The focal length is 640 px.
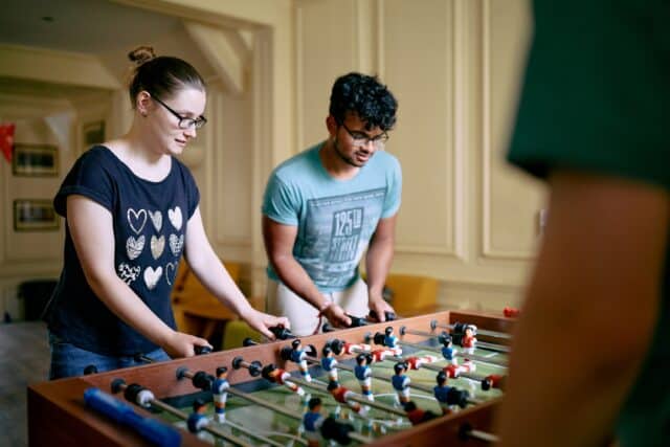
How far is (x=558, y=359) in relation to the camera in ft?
1.75

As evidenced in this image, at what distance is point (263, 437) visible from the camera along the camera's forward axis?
1.10 metres

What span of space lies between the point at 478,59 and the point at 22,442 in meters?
3.34

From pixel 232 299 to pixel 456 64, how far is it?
8.24ft

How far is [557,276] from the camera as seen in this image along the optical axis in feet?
1.73

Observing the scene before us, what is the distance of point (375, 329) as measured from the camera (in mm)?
1835

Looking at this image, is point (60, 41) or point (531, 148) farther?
point (60, 41)

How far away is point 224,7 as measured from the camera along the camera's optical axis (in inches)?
185

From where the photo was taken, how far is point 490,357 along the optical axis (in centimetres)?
172

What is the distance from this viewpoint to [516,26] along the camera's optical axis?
142 inches

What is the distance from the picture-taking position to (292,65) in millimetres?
5105

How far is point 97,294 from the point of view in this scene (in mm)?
1558

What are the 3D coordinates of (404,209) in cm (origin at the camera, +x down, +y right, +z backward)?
(-9, 46, -423)

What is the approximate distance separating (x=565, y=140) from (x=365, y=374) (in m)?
0.98

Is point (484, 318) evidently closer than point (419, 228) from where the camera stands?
Yes

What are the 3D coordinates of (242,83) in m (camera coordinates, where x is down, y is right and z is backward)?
(-1.22, -0.80, -5.54)

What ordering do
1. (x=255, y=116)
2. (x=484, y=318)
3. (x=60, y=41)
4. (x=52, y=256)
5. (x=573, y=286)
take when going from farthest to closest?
(x=52, y=256)
(x=60, y=41)
(x=255, y=116)
(x=484, y=318)
(x=573, y=286)

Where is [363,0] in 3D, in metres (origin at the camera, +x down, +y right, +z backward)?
(-1.56, 0.20, -4.47)

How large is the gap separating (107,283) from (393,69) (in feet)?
10.2

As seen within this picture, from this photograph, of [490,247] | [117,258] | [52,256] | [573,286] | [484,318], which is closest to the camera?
[573,286]

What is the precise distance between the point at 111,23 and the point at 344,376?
16.8 feet

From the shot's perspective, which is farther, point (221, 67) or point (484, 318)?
point (221, 67)

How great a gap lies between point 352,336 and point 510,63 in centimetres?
245
